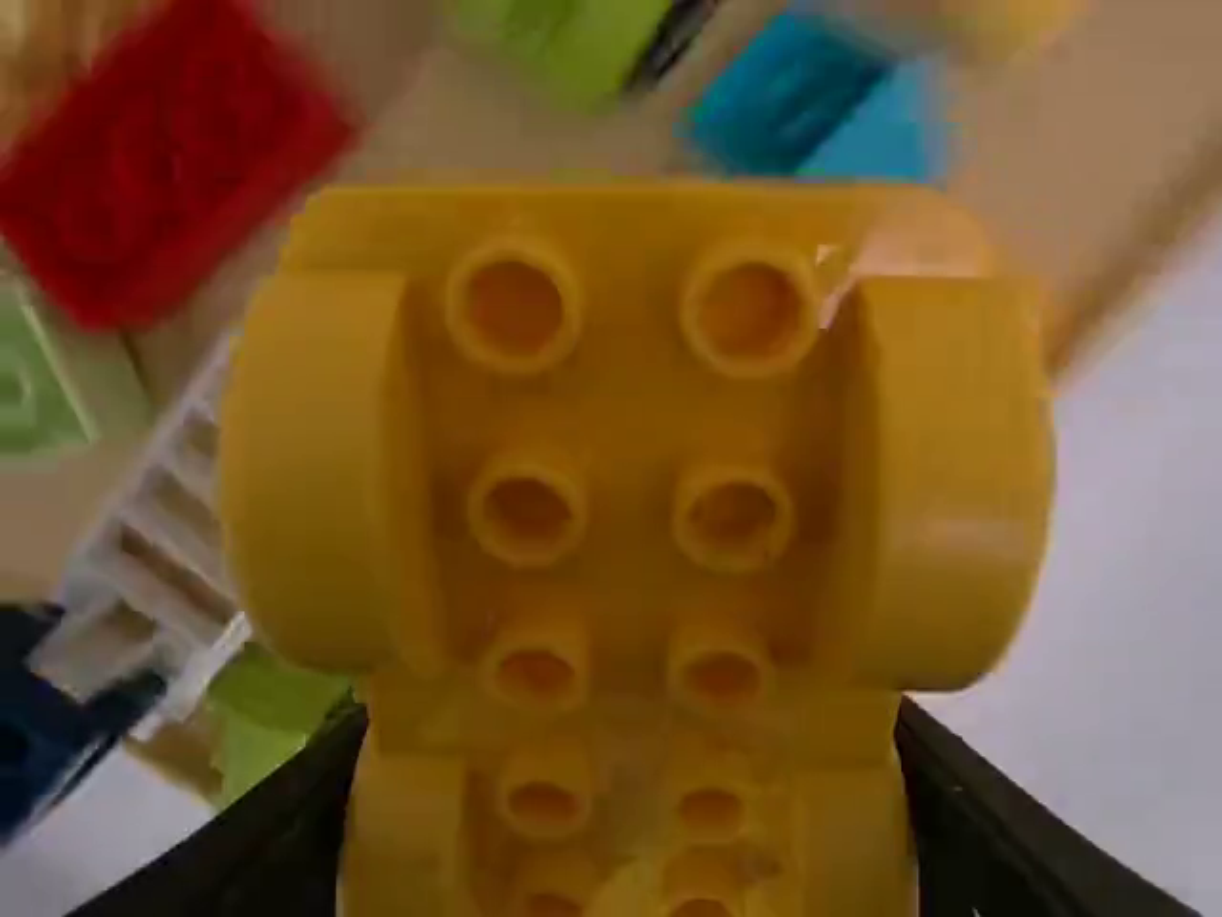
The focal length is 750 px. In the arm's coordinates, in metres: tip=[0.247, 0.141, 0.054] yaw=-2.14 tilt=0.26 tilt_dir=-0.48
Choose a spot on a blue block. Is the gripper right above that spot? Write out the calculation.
Blue block: at (781, 86)
Where the gripper would land: (631, 736)
Error right in the picture ≈ 0.028 m
Error up in the picture ≈ 0.094 m
Picture right, in the arm's axes = (cos(yaw), sin(yaw)) = (cos(-2.14), sin(-2.14)) = (-0.539, -0.842)
Picture up, in the arm's axes = (-sin(yaw), cos(yaw)) = (0.842, -0.539)
Move = error right × picture right + error up × picture up = 0.028 × (-0.539, -0.842) + 0.094 × (0.842, -0.539) = (0.064, -0.074) m
Target = tip + move = (0.247, 0.141) + (0.064, -0.074) = (0.311, 0.067) m
Length of the move = √(0.064² + (-0.074)²) = 0.098 m
Lined up (within 0.02 m)? 0.098 ≥ 0.02, so no
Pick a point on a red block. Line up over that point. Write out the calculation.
Red block: at (161, 161)
Where the gripper would land: (631, 736)
Error right in the picture ≈ -0.088 m
Error up in the picture ≈ 0.082 m
Picture right, in the arm's axes = (cos(yaw), sin(yaw)) = (cos(-2.14), sin(-2.14)) = (-0.539, -0.842)
Picture up, in the arm's axes = (-sin(yaw), cos(yaw)) = (0.842, -0.539)
Move = error right × picture right + error up × picture up = -0.088 × (-0.539, -0.842) + 0.082 × (0.842, -0.539) = (0.116, 0.030) m
Target = tip + move = (0.247, 0.141) + (0.116, 0.030) = (0.363, 0.171) m
Length of the move = √(0.116² + 0.030²) = 0.120 m
Already lined up (within 0.02 m)? 0.120 ≥ 0.02, so no
